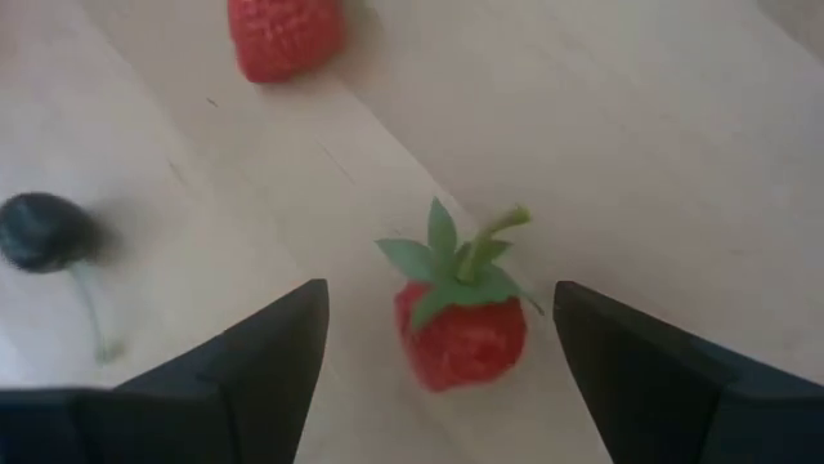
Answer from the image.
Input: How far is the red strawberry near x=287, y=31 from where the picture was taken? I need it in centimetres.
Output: 11.2
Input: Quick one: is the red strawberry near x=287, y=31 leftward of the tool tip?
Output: yes
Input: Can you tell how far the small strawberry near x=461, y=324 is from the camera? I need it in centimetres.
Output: 9.2
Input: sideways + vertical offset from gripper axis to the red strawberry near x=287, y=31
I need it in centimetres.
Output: left: 4.4; up: 6.7
